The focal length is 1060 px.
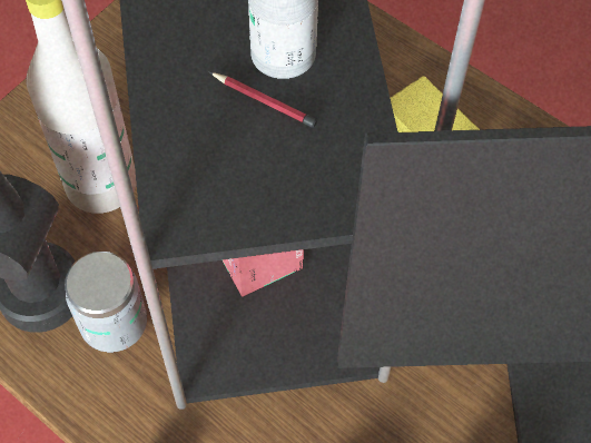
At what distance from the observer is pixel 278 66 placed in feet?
2.537

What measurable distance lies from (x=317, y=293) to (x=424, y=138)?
0.474 meters

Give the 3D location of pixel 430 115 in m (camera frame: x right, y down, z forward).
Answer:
(0.139, -0.110, 1.107)

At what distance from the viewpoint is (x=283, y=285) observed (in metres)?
1.028

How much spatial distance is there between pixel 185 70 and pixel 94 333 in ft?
0.964

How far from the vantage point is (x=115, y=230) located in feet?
3.508

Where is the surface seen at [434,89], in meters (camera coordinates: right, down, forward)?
(0.145, -0.138, 1.122)

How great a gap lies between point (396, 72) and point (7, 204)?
1.580ft

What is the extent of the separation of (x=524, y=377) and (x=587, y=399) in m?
0.057

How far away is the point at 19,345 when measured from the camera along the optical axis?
1010 millimetres

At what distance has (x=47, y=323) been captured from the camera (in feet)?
3.276

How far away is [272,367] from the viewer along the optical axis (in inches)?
38.94

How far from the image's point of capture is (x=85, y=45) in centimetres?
49.7

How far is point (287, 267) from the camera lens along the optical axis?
101.7 cm

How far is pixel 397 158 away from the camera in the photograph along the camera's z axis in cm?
57.9

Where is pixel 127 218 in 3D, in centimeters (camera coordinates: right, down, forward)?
(-10.4, -0.2, 65.1)
